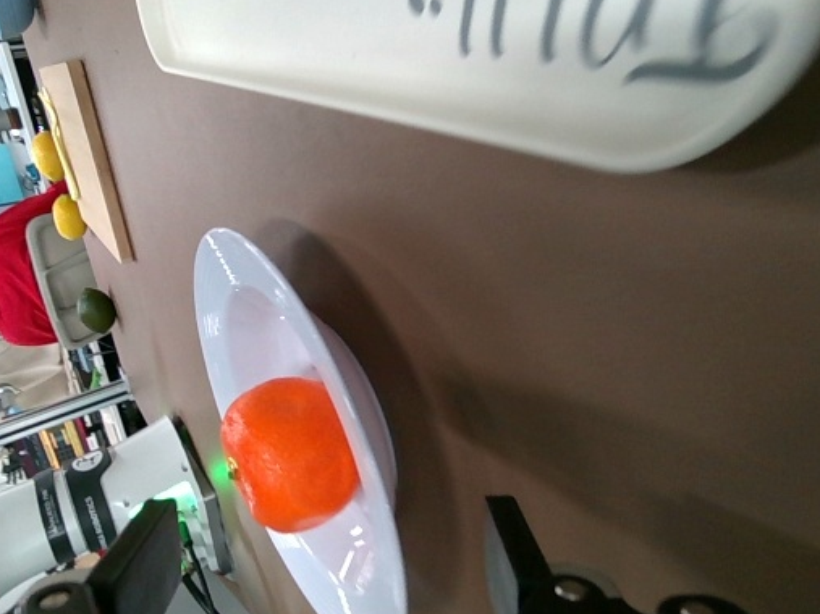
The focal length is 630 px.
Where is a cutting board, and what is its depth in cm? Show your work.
Location: (65, 81)
Endpoints: (59, 63), (113, 256)
Apparent size = √((113 - 59)² + (256 - 63)²) = 200 px
Real size ≈ 24.1 cm
Distance from the camera = focal length · real size / apparent size = 630 · 24.1 / 200 = 75.9 cm
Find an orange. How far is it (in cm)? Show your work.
Location: (283, 441)
Endpoints: (263, 382), (314, 526)
Apparent size = √((314 - 263)² + (526 - 382)²) = 153 px
Real size ≈ 6.7 cm
Distance from the camera = focal length · real size / apparent size = 630 · 6.7 / 153 = 27.6 cm
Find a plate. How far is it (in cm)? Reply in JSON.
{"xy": [259, 333], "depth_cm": 34.6}
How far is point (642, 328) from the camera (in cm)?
14.5
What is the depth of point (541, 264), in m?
0.168
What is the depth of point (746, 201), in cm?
11.6
